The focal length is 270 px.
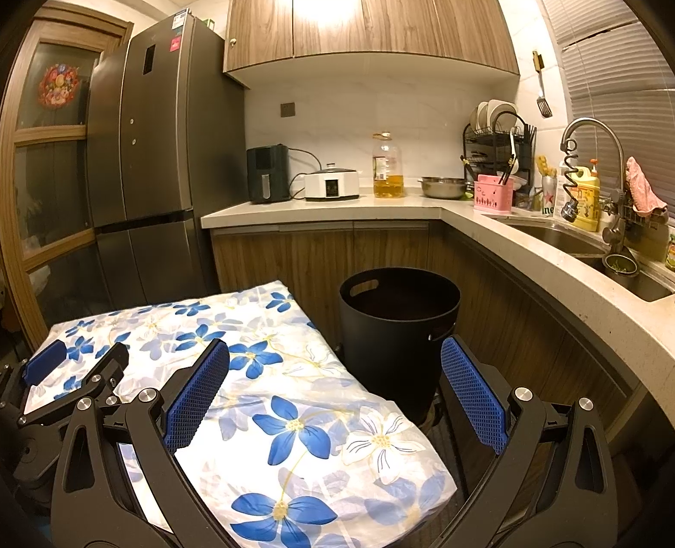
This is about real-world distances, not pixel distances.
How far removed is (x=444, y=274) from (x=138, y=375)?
3.311 feet

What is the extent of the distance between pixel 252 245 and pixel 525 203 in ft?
4.093

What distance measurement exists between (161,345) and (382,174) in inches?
45.50

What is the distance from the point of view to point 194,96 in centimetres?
79.1

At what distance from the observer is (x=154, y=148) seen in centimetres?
76.4

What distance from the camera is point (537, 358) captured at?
14.19 inches

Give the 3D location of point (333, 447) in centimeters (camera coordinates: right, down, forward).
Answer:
(-0.4, 19.9, 25.2)

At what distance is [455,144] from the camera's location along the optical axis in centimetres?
130.2

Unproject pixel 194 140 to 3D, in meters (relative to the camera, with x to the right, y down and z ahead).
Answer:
(-0.591, -0.552, 0.865)

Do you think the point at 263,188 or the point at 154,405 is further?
the point at 263,188

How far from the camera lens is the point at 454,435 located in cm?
69.0

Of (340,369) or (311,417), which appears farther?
(340,369)

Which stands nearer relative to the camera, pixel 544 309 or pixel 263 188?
pixel 544 309

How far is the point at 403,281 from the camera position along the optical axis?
1.860ft

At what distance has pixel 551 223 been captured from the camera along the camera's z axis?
29.90 inches

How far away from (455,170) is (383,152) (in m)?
0.513

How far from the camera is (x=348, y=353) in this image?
0.462 metres

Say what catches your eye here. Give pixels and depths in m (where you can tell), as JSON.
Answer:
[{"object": "steel bowl", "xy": [444, 188], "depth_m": 1.184}, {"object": "white cooker", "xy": [332, 183], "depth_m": 1.143}, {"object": "black round bin", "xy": [399, 334], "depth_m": 0.372}, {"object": "air fryer", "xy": [267, 173], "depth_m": 1.197}, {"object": "dish rack", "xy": [498, 140], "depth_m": 0.987}, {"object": "sink", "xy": [597, 248]}]
